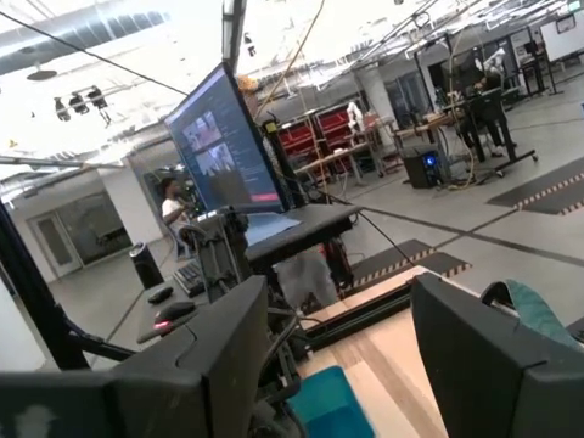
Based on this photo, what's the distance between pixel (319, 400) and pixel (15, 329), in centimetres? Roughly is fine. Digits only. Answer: 415
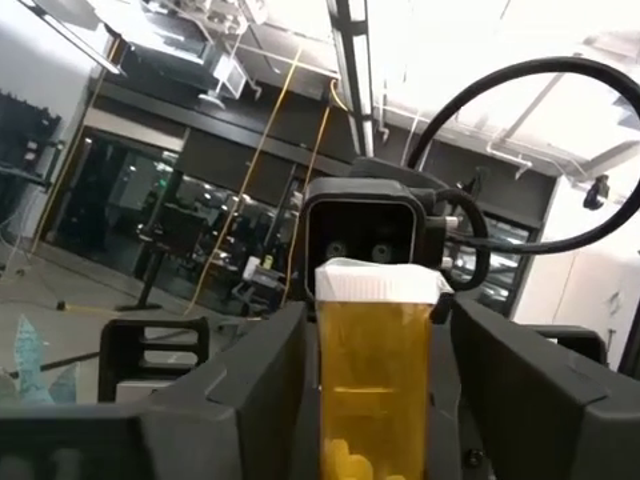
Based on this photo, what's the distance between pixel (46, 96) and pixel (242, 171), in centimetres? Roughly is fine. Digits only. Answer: 217
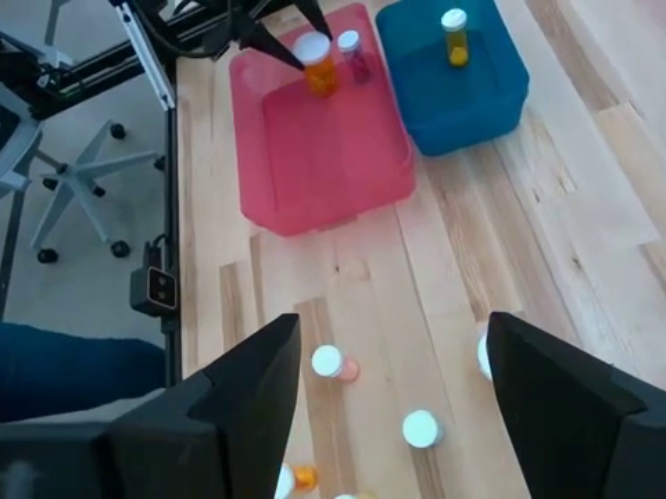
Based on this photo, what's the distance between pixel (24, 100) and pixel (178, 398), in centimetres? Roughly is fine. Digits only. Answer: 91
